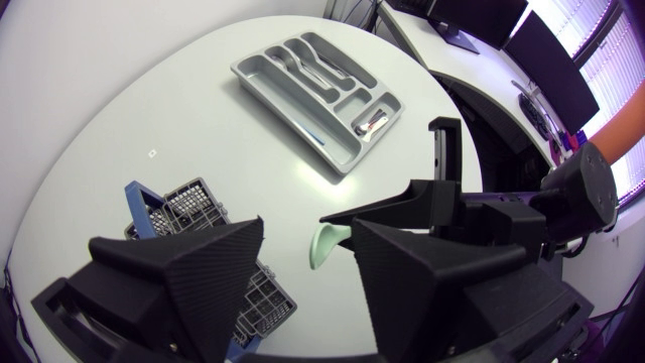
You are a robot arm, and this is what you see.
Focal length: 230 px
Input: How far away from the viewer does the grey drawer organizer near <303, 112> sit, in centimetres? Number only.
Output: 51.8
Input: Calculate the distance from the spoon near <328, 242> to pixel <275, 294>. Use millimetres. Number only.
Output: 157
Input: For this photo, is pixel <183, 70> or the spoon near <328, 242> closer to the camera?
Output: spoon near <328, 242>
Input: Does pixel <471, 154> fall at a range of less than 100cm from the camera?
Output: Yes
